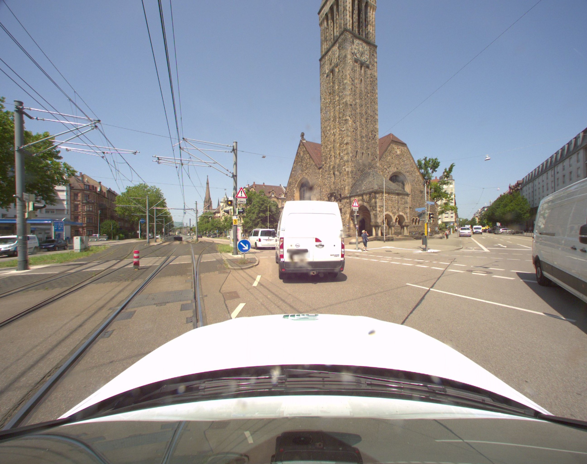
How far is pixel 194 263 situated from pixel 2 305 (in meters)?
6.35

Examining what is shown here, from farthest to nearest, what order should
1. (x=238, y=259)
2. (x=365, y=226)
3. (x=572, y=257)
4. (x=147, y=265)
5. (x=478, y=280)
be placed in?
(x=365, y=226) → (x=238, y=259) → (x=147, y=265) → (x=478, y=280) → (x=572, y=257)

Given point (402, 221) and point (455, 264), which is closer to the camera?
point (455, 264)

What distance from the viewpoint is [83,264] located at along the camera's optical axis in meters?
11.7

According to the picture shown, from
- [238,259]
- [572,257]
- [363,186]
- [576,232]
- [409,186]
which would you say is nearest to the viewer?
[576,232]

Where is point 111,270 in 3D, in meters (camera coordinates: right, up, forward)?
(-7.84, -1.64, 9.25)

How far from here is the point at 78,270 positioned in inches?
383

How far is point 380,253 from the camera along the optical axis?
16411 mm

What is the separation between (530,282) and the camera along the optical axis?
6.49 meters

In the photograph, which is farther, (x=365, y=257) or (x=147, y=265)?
(x=365, y=257)

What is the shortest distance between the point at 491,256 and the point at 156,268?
18919 mm

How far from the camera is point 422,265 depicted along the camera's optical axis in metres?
10.1

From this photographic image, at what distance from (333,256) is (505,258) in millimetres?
12381

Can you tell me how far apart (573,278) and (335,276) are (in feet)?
15.2

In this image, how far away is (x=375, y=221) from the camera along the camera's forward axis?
96.6 ft

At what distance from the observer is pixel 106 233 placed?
68693mm

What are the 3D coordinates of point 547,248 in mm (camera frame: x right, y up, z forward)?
(6133, -429, 5398)

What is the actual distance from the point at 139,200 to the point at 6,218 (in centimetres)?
3713

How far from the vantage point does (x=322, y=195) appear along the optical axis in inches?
1574

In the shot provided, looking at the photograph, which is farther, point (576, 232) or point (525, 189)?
point (525, 189)

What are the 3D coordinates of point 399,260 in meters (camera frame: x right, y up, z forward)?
(5.52, -1.60, 11.90)

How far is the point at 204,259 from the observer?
12.9 meters

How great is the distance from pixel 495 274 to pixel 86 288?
13005 mm
